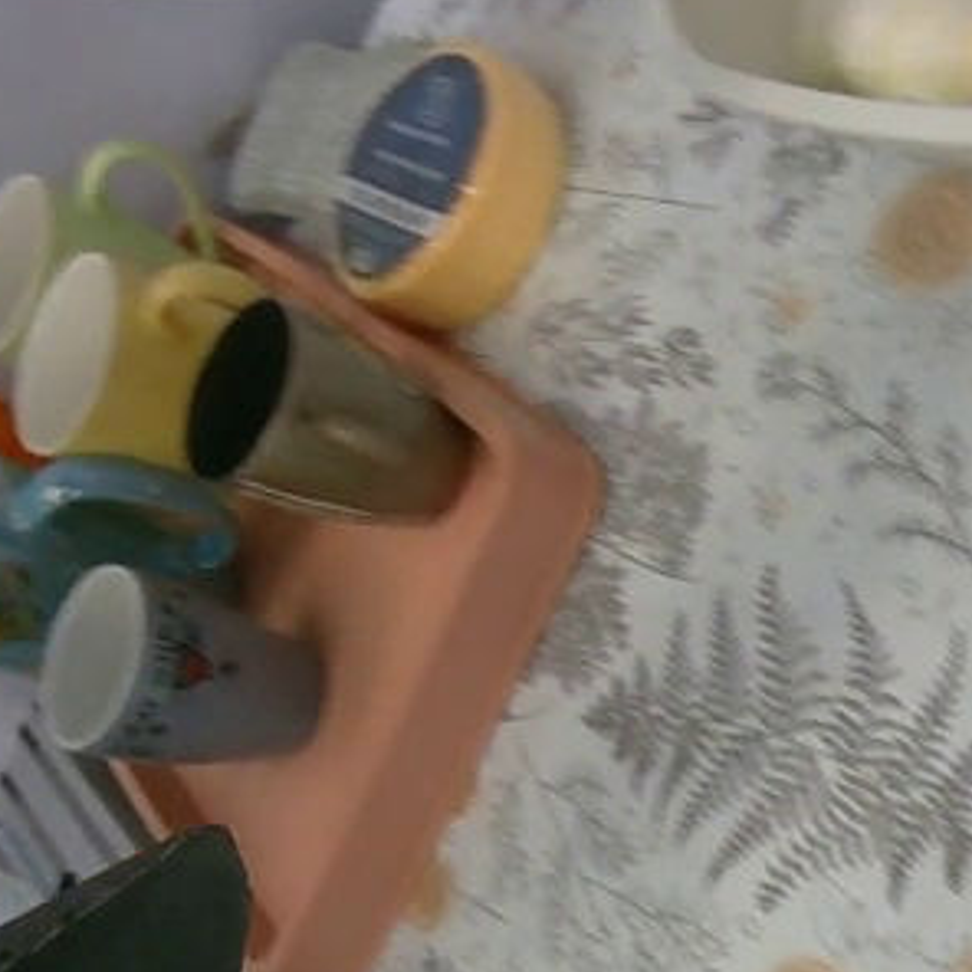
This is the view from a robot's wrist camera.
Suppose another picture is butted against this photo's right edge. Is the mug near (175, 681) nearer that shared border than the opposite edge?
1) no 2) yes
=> 1)
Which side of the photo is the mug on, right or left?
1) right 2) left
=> 2)
